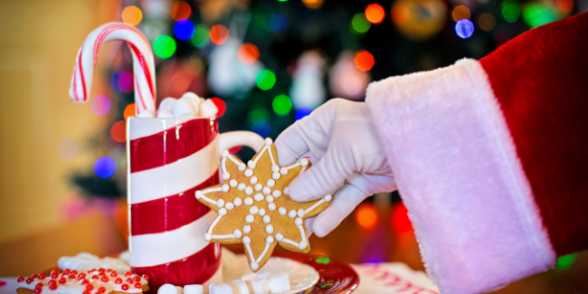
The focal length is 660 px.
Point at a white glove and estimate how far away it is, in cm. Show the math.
Position in the image: (336, 160)
Edges: (334, 99), (337, 223)
Size in pixels = √((337 - 334)² + (223 - 99)²) = 124 px
Actual size ≈ 8.5 cm
Depth = focal length · actual size / size in pixels = 660 · 8.5 / 124 = 45.2 cm
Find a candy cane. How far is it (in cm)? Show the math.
Position in the image: (138, 65)
Edges: (80, 47), (155, 83)
Size in pixels = √((155 - 80)² + (83 - 47)²) = 83 px
Actual size ≈ 6.4 cm
Depth = focal length · actual size / size in pixels = 660 · 6.4 / 83 = 50.9 cm
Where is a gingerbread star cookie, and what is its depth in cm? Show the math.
Position in the image: (259, 205)
Edges: (221, 167), (308, 251)
Size in pixels = √((308 - 221)² + (251 - 167)²) = 121 px
Actual size ≈ 8.4 cm
Depth = focal length · actual size / size in pixels = 660 · 8.4 / 121 = 45.8 cm
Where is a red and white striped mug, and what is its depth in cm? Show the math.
Position in the image: (174, 196)
Edges: (170, 283), (181, 118)
Size in pixels = √((181 - 170)² + (283 - 118)²) = 165 px
Actual size ≈ 11.7 cm
Depth = focal length · actual size / size in pixels = 660 · 11.7 / 165 = 46.8 cm
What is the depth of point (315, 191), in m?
0.441
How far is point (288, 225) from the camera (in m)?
0.456
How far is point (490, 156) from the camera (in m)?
0.388
